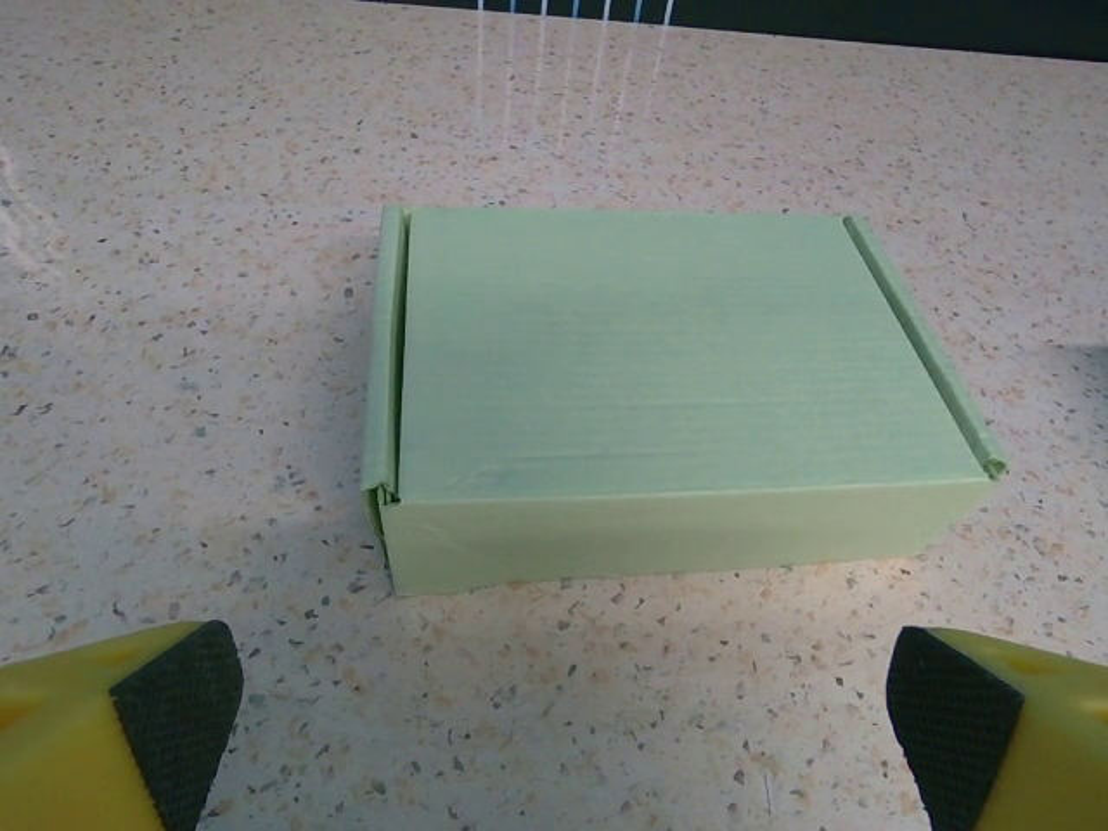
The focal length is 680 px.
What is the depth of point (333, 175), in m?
0.28
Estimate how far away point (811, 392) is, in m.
0.17
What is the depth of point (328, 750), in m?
0.15
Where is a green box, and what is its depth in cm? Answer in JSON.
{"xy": [613, 393], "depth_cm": 16.4}
